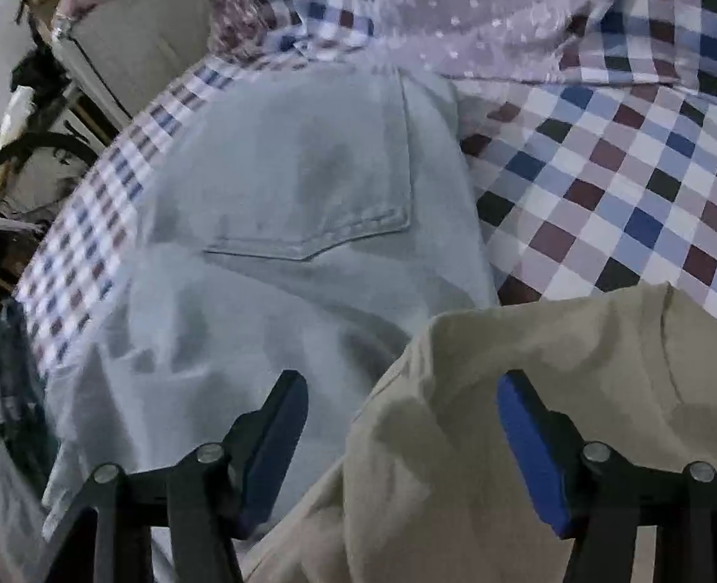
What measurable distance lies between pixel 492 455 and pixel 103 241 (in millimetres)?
489

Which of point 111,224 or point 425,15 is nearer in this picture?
point 425,15

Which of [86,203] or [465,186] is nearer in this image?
[465,186]

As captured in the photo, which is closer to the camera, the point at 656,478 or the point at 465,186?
the point at 656,478

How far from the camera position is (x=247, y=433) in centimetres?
8.6

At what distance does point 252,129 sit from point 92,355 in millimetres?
181

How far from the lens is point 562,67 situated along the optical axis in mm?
270

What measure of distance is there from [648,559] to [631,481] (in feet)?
0.487

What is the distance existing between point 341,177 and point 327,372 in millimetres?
114

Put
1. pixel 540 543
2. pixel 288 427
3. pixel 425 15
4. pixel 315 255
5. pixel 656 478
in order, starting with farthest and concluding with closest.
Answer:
pixel 425 15 → pixel 315 255 → pixel 540 543 → pixel 288 427 → pixel 656 478

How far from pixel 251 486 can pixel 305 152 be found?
0.198 metres

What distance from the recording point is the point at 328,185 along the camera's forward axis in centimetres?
21.9

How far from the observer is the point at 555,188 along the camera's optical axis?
23.8 cm

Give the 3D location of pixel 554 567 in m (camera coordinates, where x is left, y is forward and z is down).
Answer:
(-0.089, 0.133, 0.136)

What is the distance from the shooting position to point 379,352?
0.604 feet

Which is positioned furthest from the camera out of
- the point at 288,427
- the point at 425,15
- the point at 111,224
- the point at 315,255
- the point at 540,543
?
the point at 111,224

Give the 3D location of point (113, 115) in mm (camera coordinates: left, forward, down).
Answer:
(649, 769, -438)

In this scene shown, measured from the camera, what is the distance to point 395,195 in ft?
0.730

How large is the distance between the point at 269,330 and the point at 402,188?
113 mm

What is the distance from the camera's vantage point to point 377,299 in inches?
7.90

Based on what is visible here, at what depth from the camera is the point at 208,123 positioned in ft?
0.814

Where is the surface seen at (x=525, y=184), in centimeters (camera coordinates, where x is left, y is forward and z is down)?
(-11.8, 24.8, -7.6)

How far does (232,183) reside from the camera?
0.740 ft
